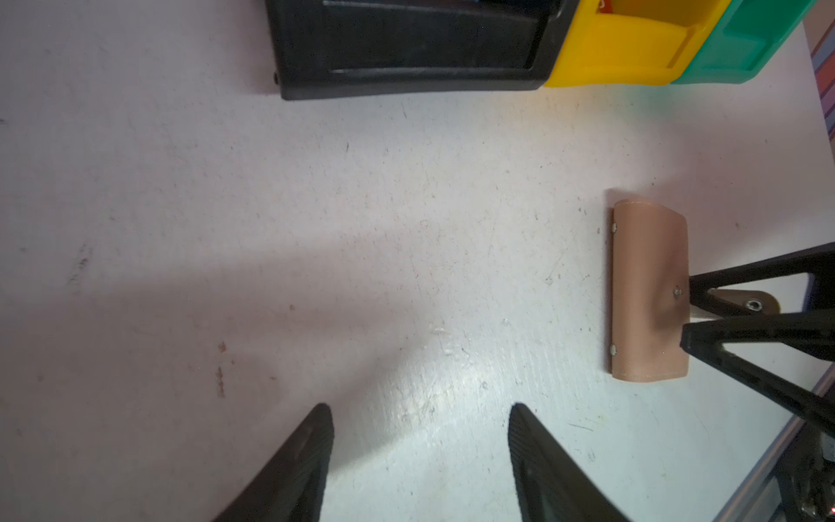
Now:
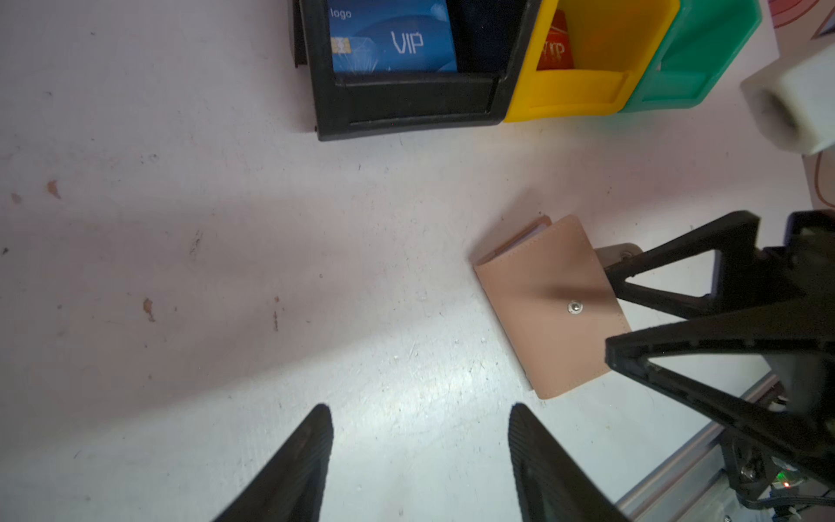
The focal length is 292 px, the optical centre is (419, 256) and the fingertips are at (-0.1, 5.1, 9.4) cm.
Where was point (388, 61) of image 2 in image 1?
out of view
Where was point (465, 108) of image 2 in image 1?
[498, 60]
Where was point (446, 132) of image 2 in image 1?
[466, 98]
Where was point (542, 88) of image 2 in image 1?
[597, 40]
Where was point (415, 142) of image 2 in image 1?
[424, 113]
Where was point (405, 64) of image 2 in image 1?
out of view
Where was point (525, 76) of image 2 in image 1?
[582, 18]
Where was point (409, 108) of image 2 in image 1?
[421, 53]
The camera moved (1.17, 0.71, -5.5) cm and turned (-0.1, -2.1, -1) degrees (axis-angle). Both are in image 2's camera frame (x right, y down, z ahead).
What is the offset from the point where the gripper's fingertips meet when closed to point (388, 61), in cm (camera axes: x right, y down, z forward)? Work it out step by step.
In image 1: out of view, so can't triangulate
Depth by eye ≈ 17.7 cm
Right of the camera ≈ -1.9 cm
Down from the camera ≈ -11.1 cm
From the fingertips = (right, down, depth) - fingertips = (-1.9, -11.1, 17.7) - (-0.1, 5.1, 9.4) = (-1.8, -16.2, 8.3) cm
If I closed now, would that point be between the fingertips? no
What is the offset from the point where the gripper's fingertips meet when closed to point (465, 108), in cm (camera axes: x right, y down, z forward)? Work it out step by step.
In image 1: (498, 60)
Lens distortion: small
With the camera's turn undone = (498, 60) rotated by (0.1, 2.1, 1) degrees = (513, 59)
Parallax in y = 59 - 108 = -49 px
Pixels from centre = 59 - 256 = -197 px
Depth = (focal length · move down - pixels from centre · move ahead) / parallax = (292 · 0.71 - (-197) · (-5.5)) / (-49) = (207.32 - 1083.5) / (-49) = -876.18 / (-49) = 17.9 cm
Right of the camera ≈ 2.8 cm
Down from the camera ≈ -8.5 cm
From the fingertips = (right, down, depth) - fingertips = (2.8, -8.5, 17.9) - (-0.1, 5.1, 9.4) = (2.9, -13.6, 8.5) cm
If I closed now, would that point be between the fingertips? no
